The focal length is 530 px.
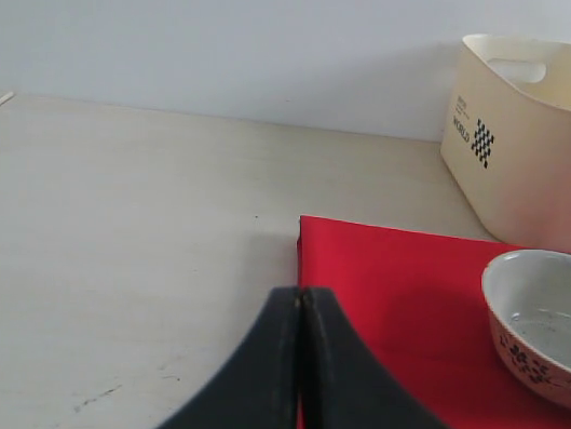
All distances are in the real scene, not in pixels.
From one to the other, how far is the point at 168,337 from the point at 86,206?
0.177 meters

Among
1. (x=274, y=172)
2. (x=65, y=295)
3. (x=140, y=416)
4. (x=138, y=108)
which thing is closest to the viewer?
(x=140, y=416)

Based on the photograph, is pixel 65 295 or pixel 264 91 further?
pixel 264 91

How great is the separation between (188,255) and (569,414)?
0.890 feet

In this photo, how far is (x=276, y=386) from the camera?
7.8 centimetres

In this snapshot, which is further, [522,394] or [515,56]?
[515,56]

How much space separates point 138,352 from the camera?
13.18 inches

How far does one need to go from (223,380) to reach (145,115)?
0.597m

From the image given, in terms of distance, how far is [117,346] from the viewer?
0.339 m

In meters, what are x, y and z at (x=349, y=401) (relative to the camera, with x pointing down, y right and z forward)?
(0.025, 0.009, 0.074)

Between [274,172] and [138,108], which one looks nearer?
[274,172]

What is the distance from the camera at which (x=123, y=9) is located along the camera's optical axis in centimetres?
57.5

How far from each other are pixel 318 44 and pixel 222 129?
0.146 metres

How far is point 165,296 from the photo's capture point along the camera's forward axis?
377mm

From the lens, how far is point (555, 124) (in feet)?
1.215

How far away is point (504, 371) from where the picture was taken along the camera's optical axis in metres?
0.320

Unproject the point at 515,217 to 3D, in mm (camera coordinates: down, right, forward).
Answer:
(3, 187, 430)

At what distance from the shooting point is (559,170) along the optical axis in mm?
386

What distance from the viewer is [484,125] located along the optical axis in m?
0.454

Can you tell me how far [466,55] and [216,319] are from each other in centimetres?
33.7

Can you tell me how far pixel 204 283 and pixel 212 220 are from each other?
0.081 metres

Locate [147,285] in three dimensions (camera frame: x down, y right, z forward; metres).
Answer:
(0.050, -0.098, 0.385)

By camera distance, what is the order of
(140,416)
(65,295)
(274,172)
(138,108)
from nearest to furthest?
(140,416) → (65,295) → (274,172) → (138,108)
